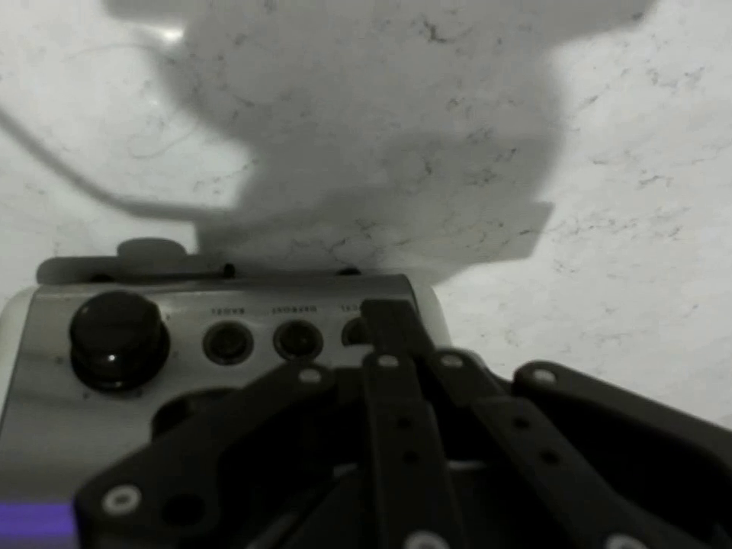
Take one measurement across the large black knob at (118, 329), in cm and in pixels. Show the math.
Actual size: about 3.1 cm
Endpoints: (115, 291), (123, 390)
Size in the image = sqrt((123 - 115)^2 + (390 - 291)^2) = 99 px
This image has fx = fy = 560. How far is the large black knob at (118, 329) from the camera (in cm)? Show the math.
Distance = focal length * actual size / size in the image = 560 * 3.1 / 99 = 17.5 cm
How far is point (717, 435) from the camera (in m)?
0.101
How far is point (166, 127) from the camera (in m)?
0.165
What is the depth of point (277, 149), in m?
0.175
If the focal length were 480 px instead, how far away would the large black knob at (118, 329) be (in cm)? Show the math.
Distance = focal length * actual size / size in the image = 480 * 3.1 / 99 = 15.0 cm
